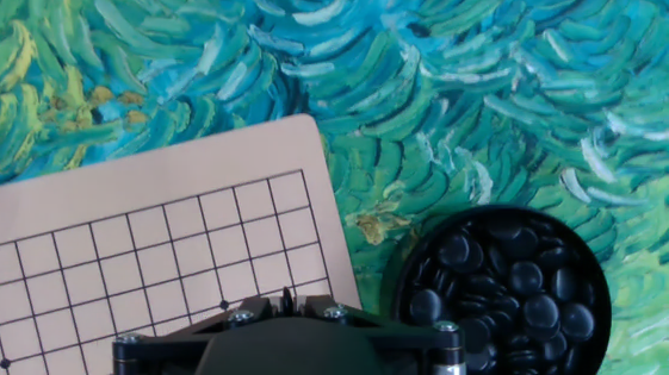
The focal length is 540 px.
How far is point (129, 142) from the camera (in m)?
0.338
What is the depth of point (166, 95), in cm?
34.2
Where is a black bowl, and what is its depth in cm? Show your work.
Position in the image: (500, 274)
Edges: (382, 288), (608, 291)
Apparent size = √((608 - 382)² + (291 - 288)²) = 226 px
True size ≈ 13.8 cm
Distance from the camera = focal length · true size / apparent size = 540 · 13.8 / 226 = 33.0 cm
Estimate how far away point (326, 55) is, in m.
0.358
